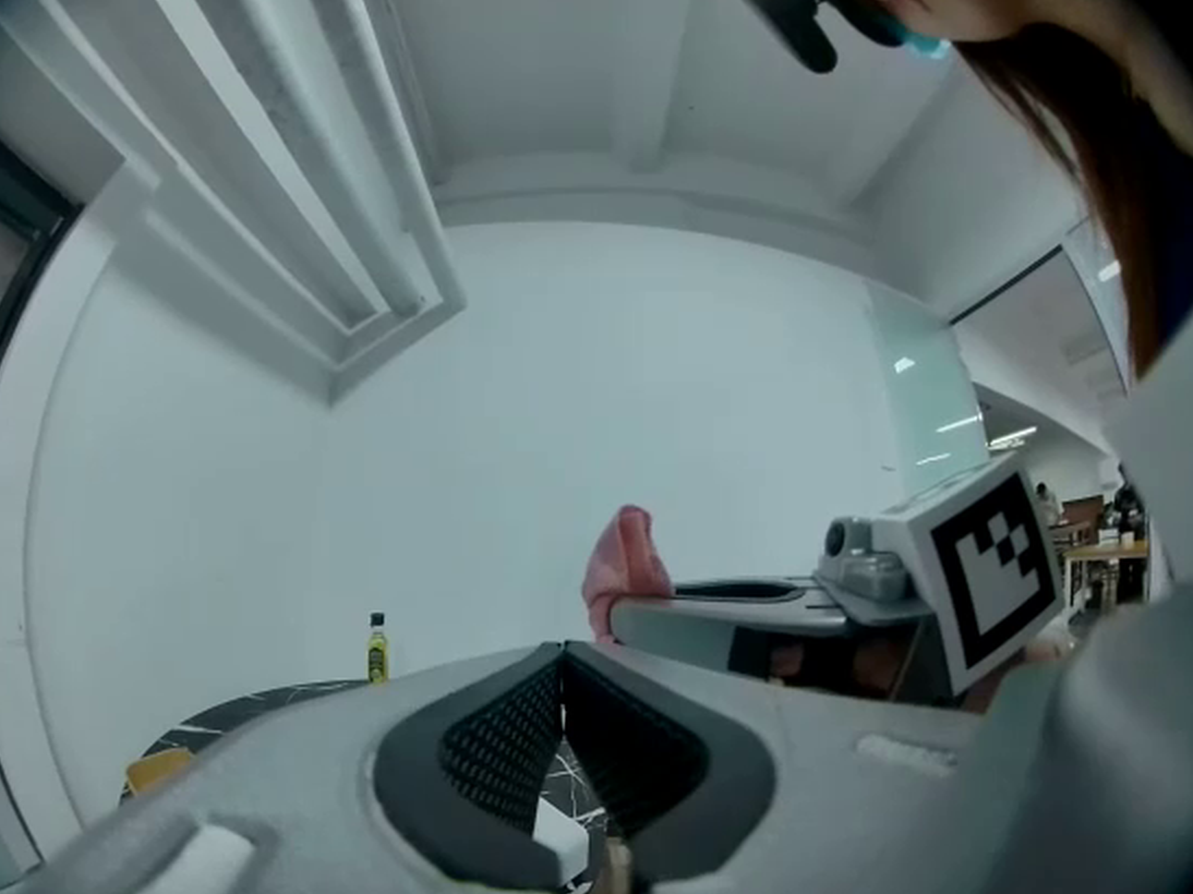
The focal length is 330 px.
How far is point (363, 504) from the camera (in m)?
1.086
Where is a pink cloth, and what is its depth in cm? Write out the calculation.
Position in the image: (627, 561)
Opposite edges: (583, 585), (660, 560)
Apparent size = √((660 - 583)² + (585 - 560)²) = 81 px
Actual size ≈ 4.2 cm
Distance = focal length × actual size / apparent size = 330 × 4.2 / 81 = 17.1 cm
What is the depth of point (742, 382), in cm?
115.0
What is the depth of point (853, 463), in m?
1.095
